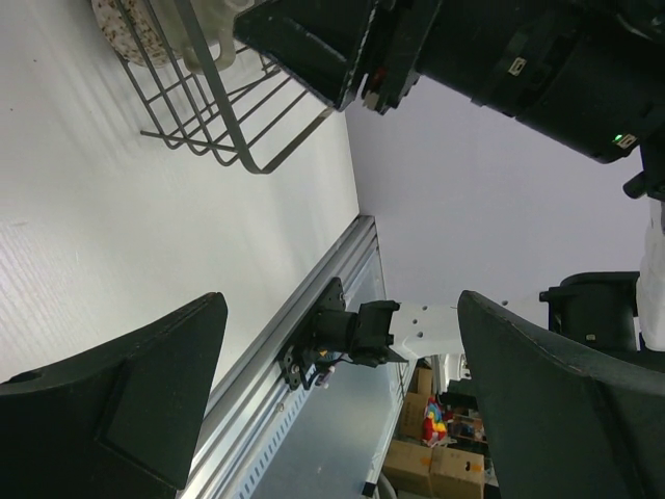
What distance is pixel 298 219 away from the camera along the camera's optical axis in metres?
0.577

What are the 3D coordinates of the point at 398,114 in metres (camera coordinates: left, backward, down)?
(-0.109, -0.725, -0.242)

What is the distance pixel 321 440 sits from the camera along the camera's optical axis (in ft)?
2.230

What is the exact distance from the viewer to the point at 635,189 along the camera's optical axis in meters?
0.204

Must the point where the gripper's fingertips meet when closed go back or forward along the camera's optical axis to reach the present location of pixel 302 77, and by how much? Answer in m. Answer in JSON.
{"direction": "forward", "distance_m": 0.064}

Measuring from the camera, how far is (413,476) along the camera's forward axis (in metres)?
3.401

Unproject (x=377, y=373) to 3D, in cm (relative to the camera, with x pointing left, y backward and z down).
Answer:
(-9.2, -93.8, 28.6)

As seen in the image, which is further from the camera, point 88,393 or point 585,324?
point 585,324

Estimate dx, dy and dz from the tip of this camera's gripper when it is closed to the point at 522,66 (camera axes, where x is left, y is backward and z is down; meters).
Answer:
(-0.080, -0.028, -0.100)

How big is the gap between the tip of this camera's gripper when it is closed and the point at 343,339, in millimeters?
447

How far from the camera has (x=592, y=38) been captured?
6.57 inches

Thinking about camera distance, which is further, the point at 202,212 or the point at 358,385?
the point at 358,385

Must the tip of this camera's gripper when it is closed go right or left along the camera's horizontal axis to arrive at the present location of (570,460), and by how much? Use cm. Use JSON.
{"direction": "right", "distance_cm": 4.3}

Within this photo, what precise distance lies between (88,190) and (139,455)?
0.264 metres

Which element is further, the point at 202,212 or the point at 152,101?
the point at 202,212

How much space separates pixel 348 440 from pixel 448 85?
74.8 cm

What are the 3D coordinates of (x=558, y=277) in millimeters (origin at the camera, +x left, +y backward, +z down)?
(-415, -757, 50)

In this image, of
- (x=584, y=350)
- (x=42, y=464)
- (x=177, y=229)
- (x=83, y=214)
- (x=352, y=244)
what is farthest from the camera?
(x=352, y=244)

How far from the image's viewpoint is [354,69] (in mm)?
195

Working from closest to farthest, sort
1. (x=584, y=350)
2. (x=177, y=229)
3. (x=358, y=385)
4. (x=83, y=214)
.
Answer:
(x=584, y=350), (x=83, y=214), (x=177, y=229), (x=358, y=385)

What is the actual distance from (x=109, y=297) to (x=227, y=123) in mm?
167

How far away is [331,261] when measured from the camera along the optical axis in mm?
694

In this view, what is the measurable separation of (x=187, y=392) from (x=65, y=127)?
0.252 m

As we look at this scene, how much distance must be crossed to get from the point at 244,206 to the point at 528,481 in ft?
1.350

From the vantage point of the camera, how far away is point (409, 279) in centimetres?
89.2

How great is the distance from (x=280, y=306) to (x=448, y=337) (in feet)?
0.719

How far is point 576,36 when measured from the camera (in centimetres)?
16.8
